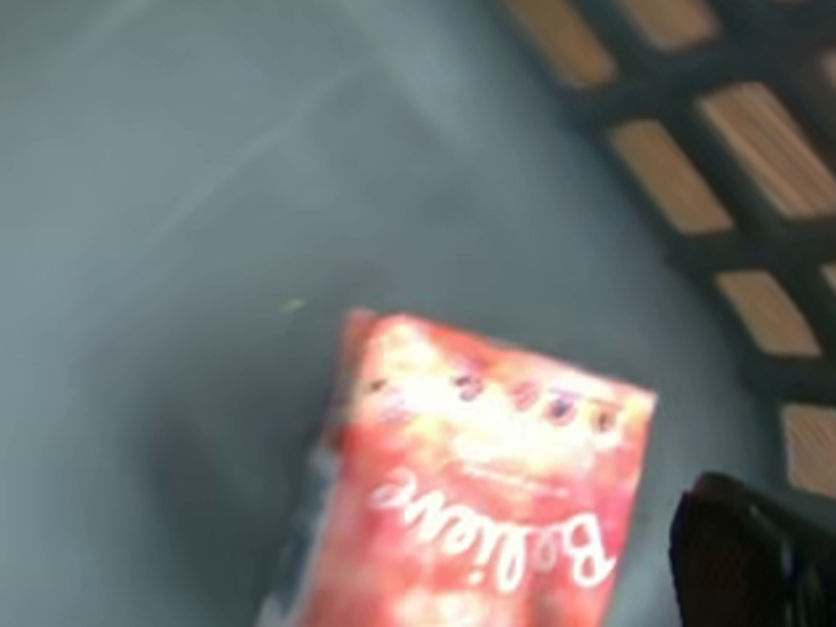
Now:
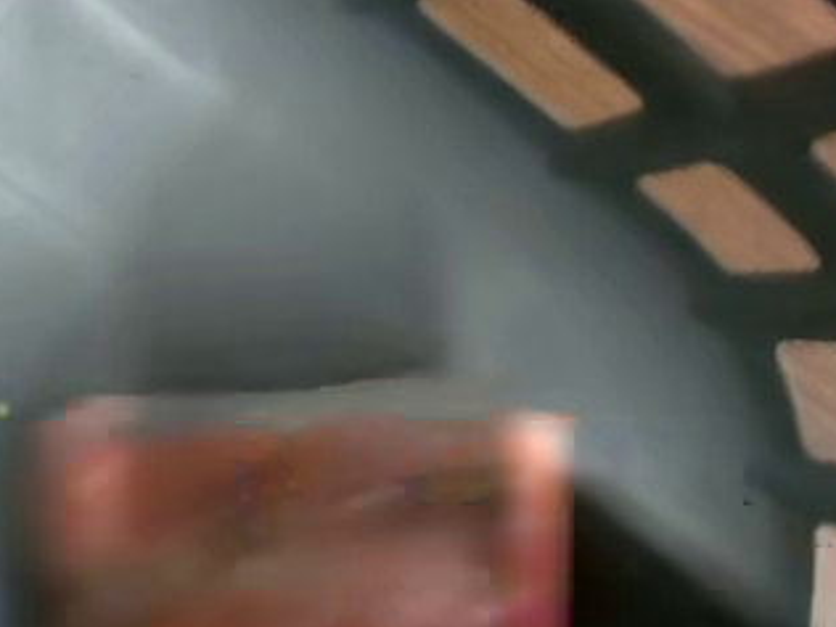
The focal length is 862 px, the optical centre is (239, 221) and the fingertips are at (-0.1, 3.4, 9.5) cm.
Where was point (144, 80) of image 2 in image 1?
[429, 137]
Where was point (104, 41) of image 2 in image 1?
[413, 106]
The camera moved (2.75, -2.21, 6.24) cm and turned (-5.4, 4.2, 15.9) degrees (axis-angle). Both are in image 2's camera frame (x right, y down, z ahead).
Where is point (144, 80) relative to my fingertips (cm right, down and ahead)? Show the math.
Same point in image 1: (429, 137)
Lens distortion: small
Corrected for the turn = (429, 137) rotated by (5.4, -4.2, -15.9) degrees = (325, 16)
Parallax in x = 325 - 144 = 181 px
Pixels from centre = 325 - 239 = 86 px
Depth = (focal length · move right - pixels from centre · move ahead) / parallax = (862 · 2.75 - 86 · 6.24) / 181 = (2370.5 - 536.64) / 181 = 1833.86 / 181 = 10.1 cm
Right of the camera = (x - centre x) · depth / focal length = (144 - 239) · 10.1 / 862 = -1.1 cm
Down from the camera = (y - centre y) · depth / focal length = (80 - 221) · 10.1 / 862 = -1.7 cm
From the fingertips = (right, down, depth) - fingertips = (-1.1, -1.7, 10.1) - (-0.1, 3.4, 9.5) = (-1.0, -5.1, 0.6) cm
Between the fingers? no
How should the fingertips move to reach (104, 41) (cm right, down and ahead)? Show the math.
Same point in image 1: (413, 106)
Lens distortion: small
Corrected for the turn = (413, 106) rotated by (5.4, -4.2, -15.9) degrees = (302, -11)
Parallax in x = 302 - 104 = 198 px
Pixels from centre = 302 - 239 = 63 px
Depth = (focal length · move right - pixels from centre · move ahead) / parallax = (862 · 2.75 - 63 · 6.24) / 198 = (2370.5 - 393.12) / 198 = 1977.38 / 198 = 10.0 cm
Right of the camera = (x - centre x) · depth / focal length = (104 - 239) · 10.0 / 862 = -1.6 cm
Down from the camera = (y - centre y) · depth / focal length = (41 - 221) · 10.0 / 862 = -2.1 cm
From the fingertips = (right, down, depth) - fingertips = (-1.6, -2.1, 10.0) - (-0.1, 3.4, 9.5) = (-1.5, -5.5, 0.5) cm
Between the fingers? no
